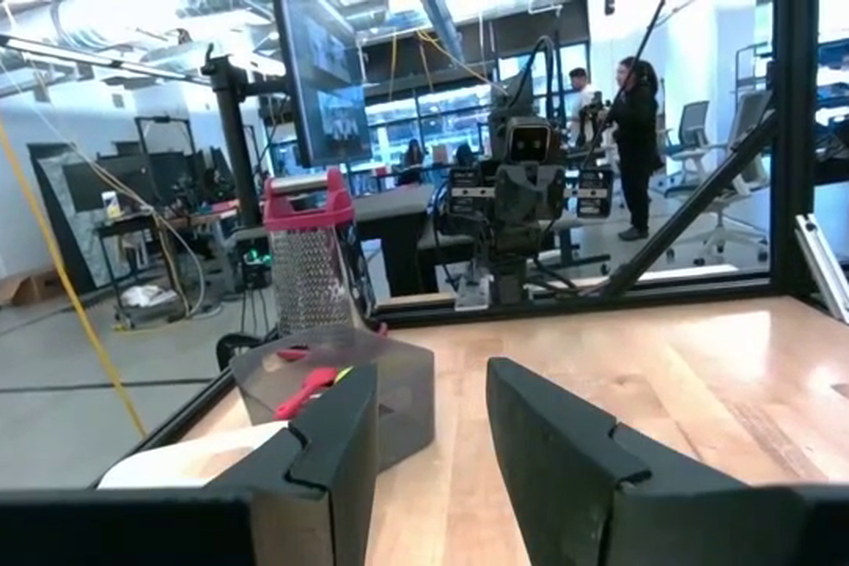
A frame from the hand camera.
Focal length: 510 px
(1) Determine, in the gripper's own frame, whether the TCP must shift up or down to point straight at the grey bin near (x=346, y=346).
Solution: Down.
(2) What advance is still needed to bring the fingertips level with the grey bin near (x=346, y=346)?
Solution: 39.2 centimetres.
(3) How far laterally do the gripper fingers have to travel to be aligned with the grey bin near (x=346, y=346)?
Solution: 4.7 centimetres to the left.
